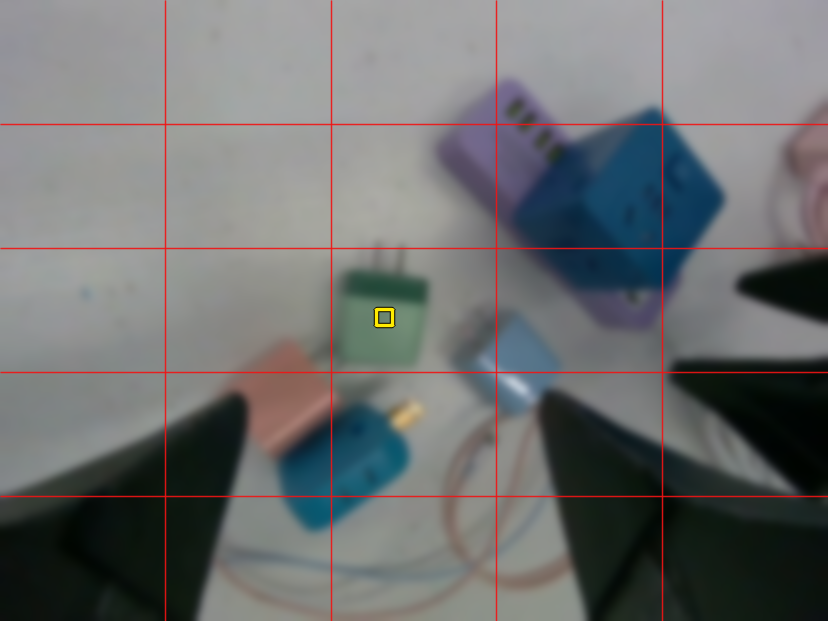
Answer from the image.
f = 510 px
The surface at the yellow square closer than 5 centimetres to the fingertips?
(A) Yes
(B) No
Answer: (B) No
